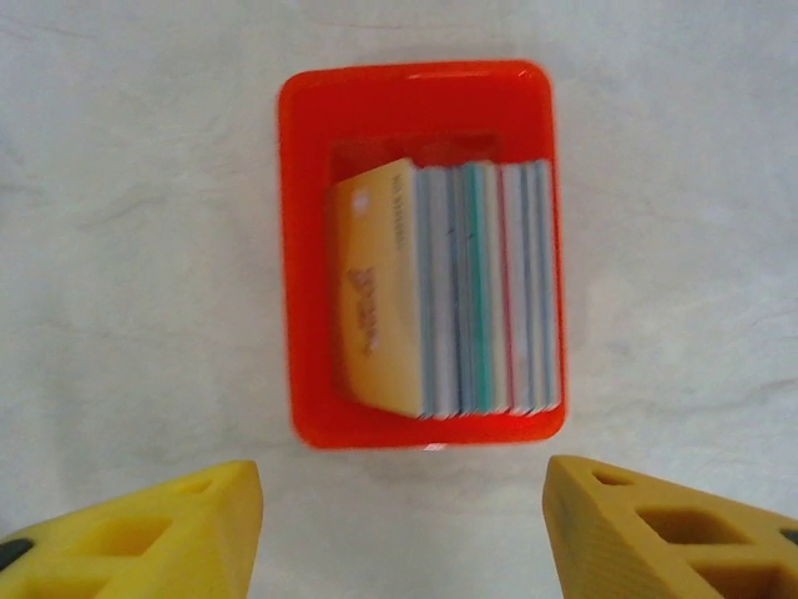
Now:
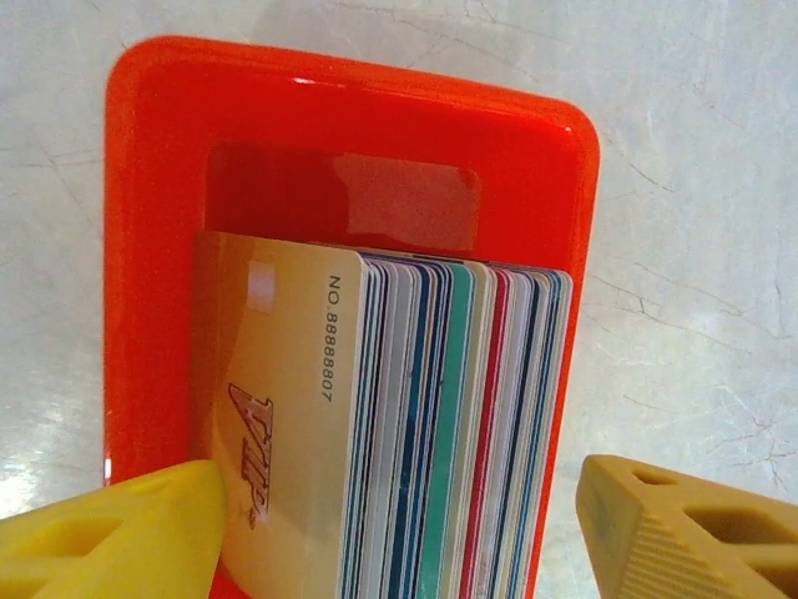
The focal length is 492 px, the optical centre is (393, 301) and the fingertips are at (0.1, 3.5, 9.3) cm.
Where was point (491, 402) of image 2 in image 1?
[506, 244]
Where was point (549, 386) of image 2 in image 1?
[545, 231]
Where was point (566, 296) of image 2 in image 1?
[546, 174]
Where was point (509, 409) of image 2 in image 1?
[519, 248]
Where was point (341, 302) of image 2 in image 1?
[400, 189]
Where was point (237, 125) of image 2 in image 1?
[343, 127]
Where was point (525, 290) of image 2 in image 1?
[516, 172]
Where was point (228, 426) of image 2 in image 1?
[349, 298]
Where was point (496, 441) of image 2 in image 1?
[514, 269]
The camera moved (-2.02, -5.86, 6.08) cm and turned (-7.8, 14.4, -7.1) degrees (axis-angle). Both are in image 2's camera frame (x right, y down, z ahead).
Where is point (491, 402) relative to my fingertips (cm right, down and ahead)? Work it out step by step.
Match in image 1: (506, 244)
Lens distortion: small
With the camera's turn undone = (506, 244) rotated by (7.8, -14.4, 7.1) degrees = (392, 184)
Disparity in y = 184 - 402 = -218 px
Pixels from centre = 184 - 301 = -117 px
Depth = (focal length · move down - pixels from centre · move ahead) / disparity = (492 · (-5.86) - (-117) · 6.08) / (-218) = (-2883.12 - (-711.36)) / (-218) = -2171.76 / (-218) = 10.0 cm
Right of the camera = (x - centre x) · depth / focal length = (491 - 393) · 10.0 / 492 = 2.0 cm
Down from the camera = (y - centre y) · depth / focal length = (402 - 301) · 10.0 / 492 = 2.1 cm
Offset = (right, down, depth) - fingertips = (2.0, 2.1, 10.0) - (0.1, 3.5, 9.3) = (1.9, -1.4, 0.7) cm
If I closed now, would that point be between the fingertips? maybe
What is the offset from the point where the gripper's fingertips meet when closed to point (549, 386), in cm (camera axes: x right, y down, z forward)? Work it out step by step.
Match in image 1: (545, 231)
Lens distortion: small
With the camera's turn undone = (545, 231) rotated by (7.8, -14.4, 7.1) degrees = (430, 177)
Disparity in y = 177 - 386 = -209 px
Pixels from centre = 177 - 301 = -124 px
Depth = (focal length · move down - pixels from centre · move ahead) / disparity = (492 · (-5.86) - (-124) · 6.08) / (-209) = (-2883.12 - (-753.92)) / (-209) = -2129.2 / (-209) = 10.2 cm
Right of the camera = (x - centre x) · depth / focal length = (549 - 393) · 10.2 / 492 = 3.2 cm
Down from the camera = (y - centre y) · depth / focal length = (386 - 301) · 10.2 / 492 = 1.8 cm
Offset = (right, down, depth) - fingertips = (3.2, 1.8, 10.2) - (0.1, 3.5, 9.3) = (3.1, -1.7, 0.9) cm
If I closed now, would that point be between the fingertips? no
